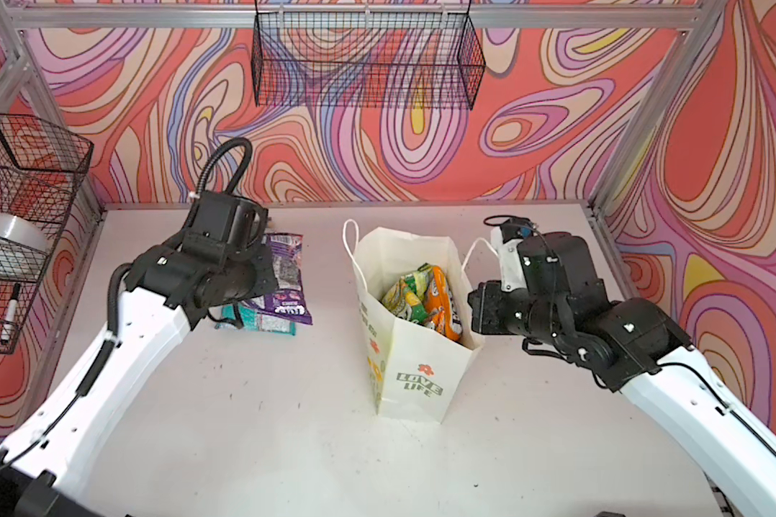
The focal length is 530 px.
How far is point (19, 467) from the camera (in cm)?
40.9
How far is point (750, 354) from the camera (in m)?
0.83
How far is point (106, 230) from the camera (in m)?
1.19
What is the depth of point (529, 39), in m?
0.99
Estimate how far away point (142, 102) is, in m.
1.07
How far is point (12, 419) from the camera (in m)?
0.95
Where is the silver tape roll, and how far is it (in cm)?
(14, 233), 74.9 cm
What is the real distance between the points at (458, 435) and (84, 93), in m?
0.95
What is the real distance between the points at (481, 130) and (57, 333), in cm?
98.5
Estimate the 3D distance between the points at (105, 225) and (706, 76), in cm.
123.9
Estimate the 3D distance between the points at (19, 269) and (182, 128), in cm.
48.6
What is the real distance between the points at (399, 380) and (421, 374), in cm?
4.2
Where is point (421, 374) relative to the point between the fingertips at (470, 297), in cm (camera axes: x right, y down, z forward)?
-6.2, 11.9, 4.5
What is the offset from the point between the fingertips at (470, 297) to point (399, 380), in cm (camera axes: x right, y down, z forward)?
-9.2, 13.5, 7.0
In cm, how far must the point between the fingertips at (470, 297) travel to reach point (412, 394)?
19.4
